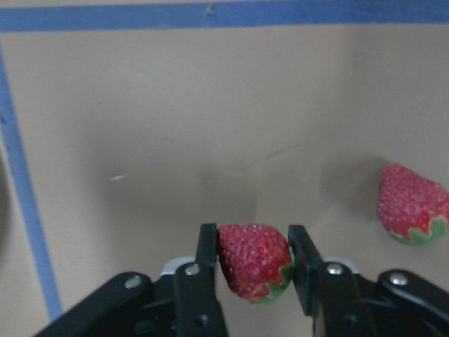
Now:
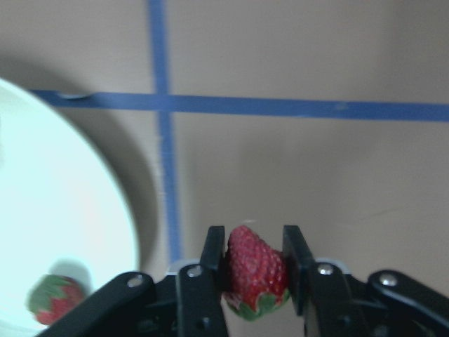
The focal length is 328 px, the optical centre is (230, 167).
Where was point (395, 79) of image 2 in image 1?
out of view
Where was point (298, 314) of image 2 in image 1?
on the gripper
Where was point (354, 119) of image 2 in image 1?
[229, 28]
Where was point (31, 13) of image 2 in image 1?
out of view
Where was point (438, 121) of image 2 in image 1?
[333, 23]
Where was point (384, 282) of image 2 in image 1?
on the gripper
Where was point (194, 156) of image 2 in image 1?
[35, 93]
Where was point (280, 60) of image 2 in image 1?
out of view
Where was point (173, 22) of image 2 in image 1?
out of view
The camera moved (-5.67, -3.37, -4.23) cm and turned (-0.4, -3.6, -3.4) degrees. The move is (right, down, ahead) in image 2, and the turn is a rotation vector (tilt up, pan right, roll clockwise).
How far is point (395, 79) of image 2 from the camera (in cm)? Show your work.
Match in image 1: out of view, so can't triangulate
Estimated depth ≈ 17.2 cm
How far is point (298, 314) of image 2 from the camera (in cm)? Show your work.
Match in image 1: it moves with the camera, so can't triangulate
Estimated depth ≈ 11.9 cm
